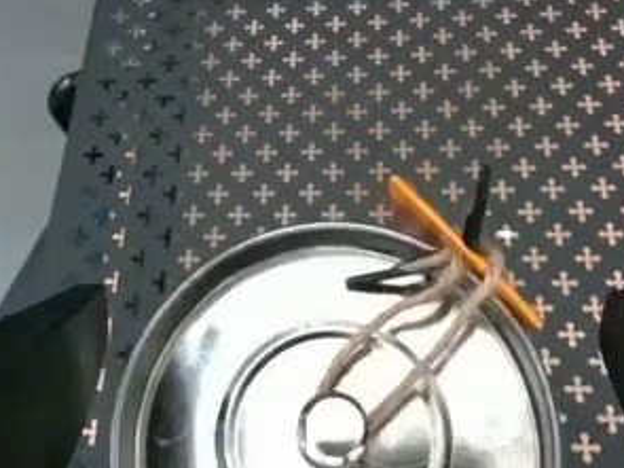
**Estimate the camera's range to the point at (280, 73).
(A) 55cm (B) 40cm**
B

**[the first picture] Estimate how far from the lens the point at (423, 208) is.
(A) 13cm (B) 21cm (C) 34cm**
C

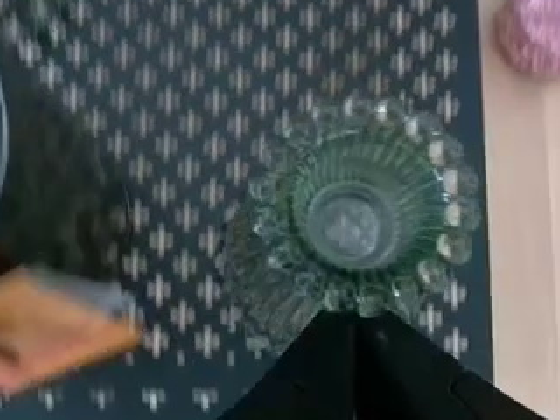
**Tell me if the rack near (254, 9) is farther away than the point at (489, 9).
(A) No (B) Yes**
A

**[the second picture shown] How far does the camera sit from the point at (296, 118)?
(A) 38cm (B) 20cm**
B

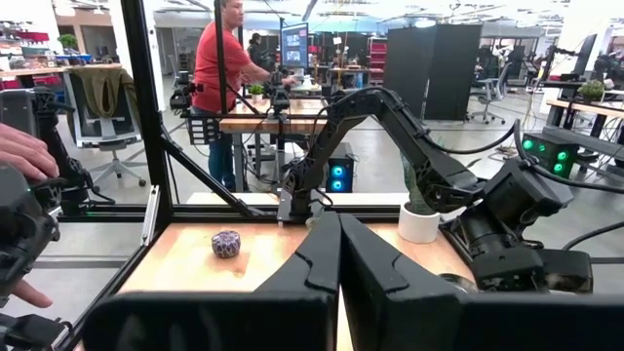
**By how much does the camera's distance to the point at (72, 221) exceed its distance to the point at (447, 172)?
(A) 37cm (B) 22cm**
A

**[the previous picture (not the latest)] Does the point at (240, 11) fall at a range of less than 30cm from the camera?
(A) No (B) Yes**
B

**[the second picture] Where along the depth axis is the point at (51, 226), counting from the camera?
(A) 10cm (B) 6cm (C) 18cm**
C

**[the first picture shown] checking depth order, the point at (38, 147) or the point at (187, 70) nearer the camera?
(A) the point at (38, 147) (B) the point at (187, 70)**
B

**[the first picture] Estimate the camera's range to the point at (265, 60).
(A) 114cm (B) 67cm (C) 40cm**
C

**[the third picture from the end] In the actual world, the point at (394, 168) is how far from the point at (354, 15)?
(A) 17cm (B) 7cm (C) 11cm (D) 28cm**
C

